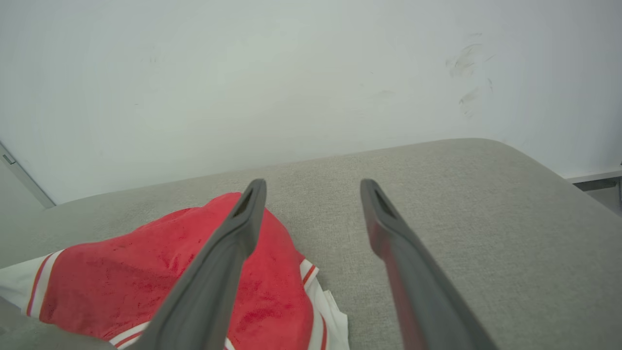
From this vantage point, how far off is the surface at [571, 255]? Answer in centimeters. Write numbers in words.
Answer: Twenty-two centimetres.
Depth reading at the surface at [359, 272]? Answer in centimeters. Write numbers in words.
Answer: Twenty-four centimetres.
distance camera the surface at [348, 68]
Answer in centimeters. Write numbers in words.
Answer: Fifty-six centimetres.
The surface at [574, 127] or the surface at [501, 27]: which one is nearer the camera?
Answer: The surface at [501, 27].
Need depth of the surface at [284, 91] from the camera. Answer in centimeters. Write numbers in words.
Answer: Fifty-nine centimetres.
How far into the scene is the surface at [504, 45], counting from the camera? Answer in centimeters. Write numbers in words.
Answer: Fifty-two centimetres.
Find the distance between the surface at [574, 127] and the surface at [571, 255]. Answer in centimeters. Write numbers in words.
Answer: Sixty-two centimetres.
